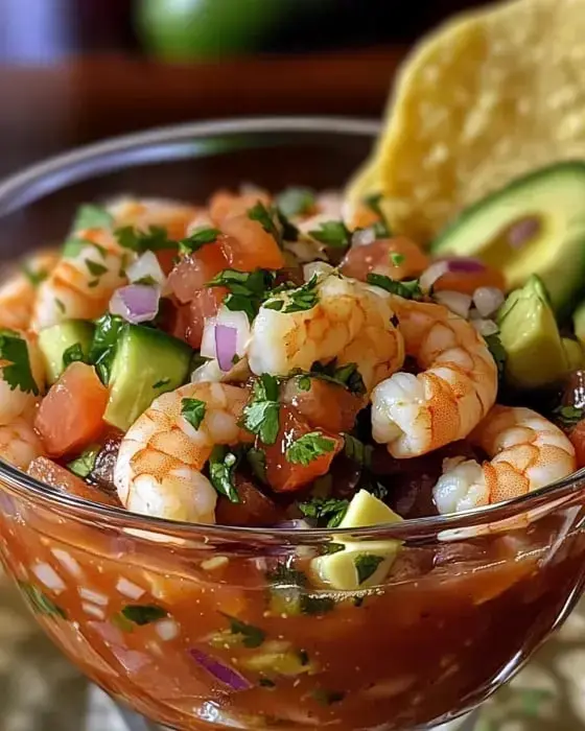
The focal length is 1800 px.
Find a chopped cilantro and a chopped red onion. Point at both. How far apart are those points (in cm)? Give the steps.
Chopped cilantro: at (106, 344), depth ≈ 43.7 cm
Chopped red onion: at (220, 670), depth ≈ 40.2 cm
Gap across the image ≈ 7.9 cm
Depth gap = 43.7 - 40.2 = 3.5 cm
Total distance = √(gap across the image² + depth gap²) = √(7.9² + 3.5²) = 8.6 cm
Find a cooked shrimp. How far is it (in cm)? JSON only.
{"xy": [437, 384], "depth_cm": 40.2}
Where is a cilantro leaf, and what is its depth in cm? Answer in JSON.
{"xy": [144, 239], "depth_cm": 46.8}
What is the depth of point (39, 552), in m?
0.414
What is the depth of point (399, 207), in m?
0.586
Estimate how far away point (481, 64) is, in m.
0.592
